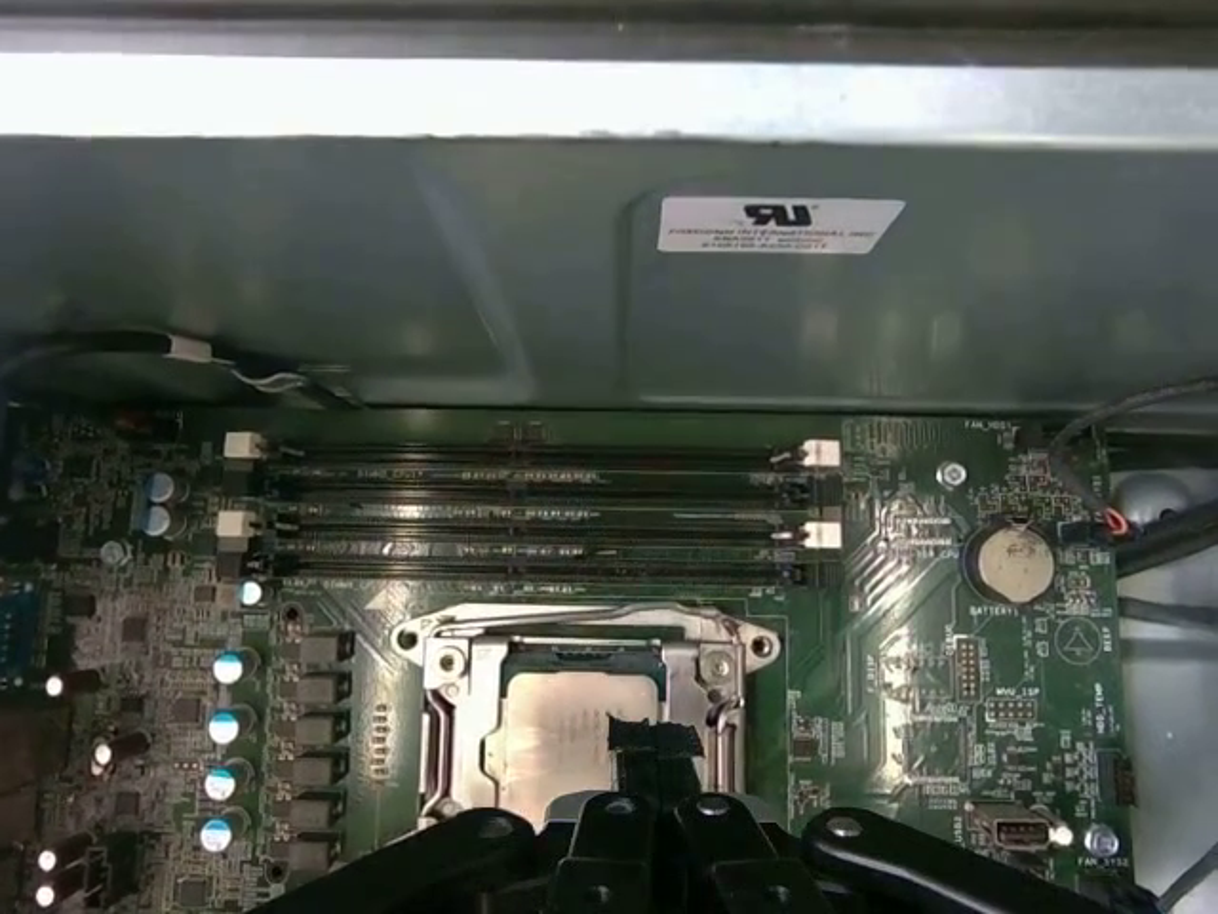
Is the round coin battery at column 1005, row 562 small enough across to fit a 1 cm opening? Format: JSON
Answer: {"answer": false}
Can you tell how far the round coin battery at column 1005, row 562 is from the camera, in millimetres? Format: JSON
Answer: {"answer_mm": 198}
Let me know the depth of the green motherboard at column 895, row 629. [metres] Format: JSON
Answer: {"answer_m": 0.202}
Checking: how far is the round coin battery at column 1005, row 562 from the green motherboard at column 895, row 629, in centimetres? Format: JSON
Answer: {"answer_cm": 3.4}
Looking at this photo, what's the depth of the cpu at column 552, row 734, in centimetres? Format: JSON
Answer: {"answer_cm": 19.2}
